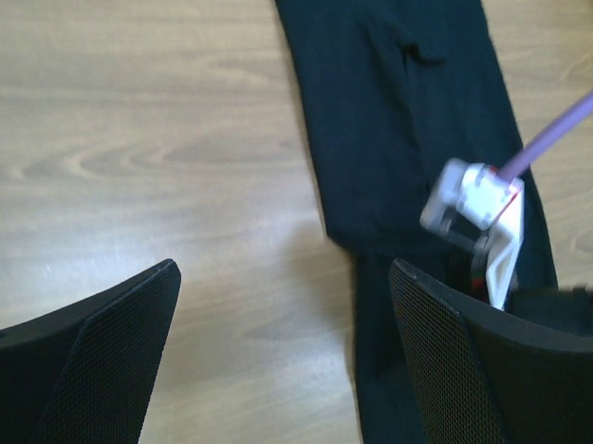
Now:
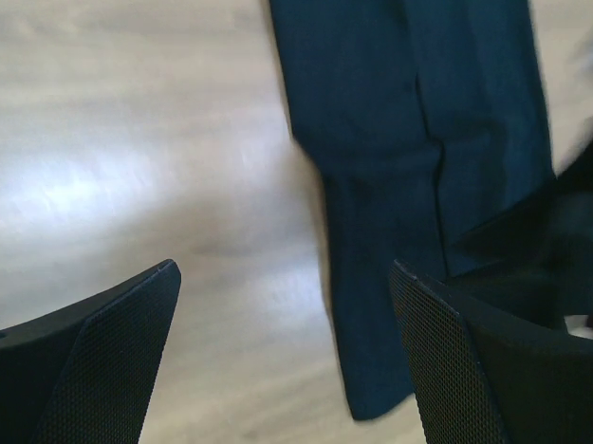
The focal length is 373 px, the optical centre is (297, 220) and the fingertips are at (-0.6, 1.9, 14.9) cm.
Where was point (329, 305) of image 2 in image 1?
[353, 377]
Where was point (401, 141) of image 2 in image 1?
[417, 234]
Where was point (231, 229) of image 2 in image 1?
[276, 316]
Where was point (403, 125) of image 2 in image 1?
[418, 221]
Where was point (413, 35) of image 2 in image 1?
[421, 151]
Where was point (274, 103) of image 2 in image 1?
[312, 210]
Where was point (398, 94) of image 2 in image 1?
[412, 197]
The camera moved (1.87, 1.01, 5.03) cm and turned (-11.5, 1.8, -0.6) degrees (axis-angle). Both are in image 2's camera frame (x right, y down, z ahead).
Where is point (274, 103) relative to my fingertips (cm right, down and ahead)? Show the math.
Match in image 1: (312, 210)
Lens distortion: small
With the camera's turn undone = (312, 210) rotated by (11.5, -1.8, 0.6) degrees = (301, 134)
Disparity in y = 134 − 103 = 31 px
Pixels from centre = 134 − 220 = -86 px
Depth = (focal length × move down − pixels from centre × move ahead) ÷ disparity = (373 × 1.01 − (-86) × 5.03) ÷ 31 = (376.73 − (-432.58)) ÷ 31 = 809.31 ÷ 31 = 26.1 cm
Right of the camera = (x − centre x) × depth ÷ focal length = (274 − 297) × 26.1 ÷ 373 = -1.6 cm
Down from the camera = (y − centre y) × depth ÷ focal length = (103 − 220) × 26.1 ÷ 373 = -8.2 cm
From the fingertips = (right, down, depth) − fingertips = (-1.6, -8.2, 26.1) − (-0.6, 1.9, 14.9) = (-1.0, -10.1, 11.2) cm
Between the fingers? no
